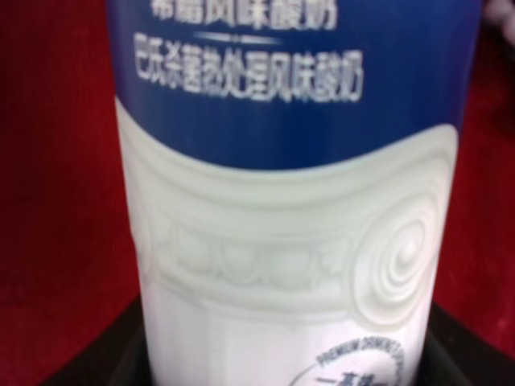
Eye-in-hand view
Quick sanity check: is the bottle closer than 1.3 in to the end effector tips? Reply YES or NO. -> NO.
